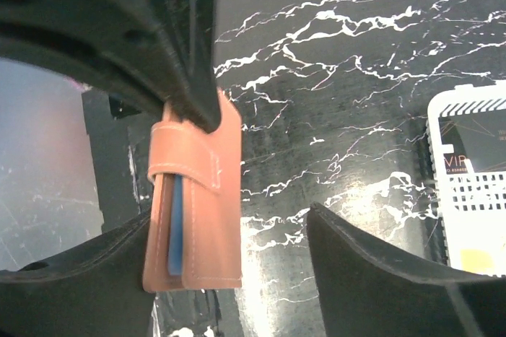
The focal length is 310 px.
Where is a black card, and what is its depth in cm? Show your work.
Position in the image: (489, 136)
Opposite edges: (485, 111), (492, 171)
Size in pixels = √((492 − 485)² + (171 − 111)²) = 60 px
Actual size ≈ 6.0 cm
Distance = focal length × actual size / size in pixels = 310 × 6.0 / 60 = 31.0 cm
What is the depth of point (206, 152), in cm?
13.9
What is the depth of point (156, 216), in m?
0.119
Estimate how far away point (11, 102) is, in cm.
46.3
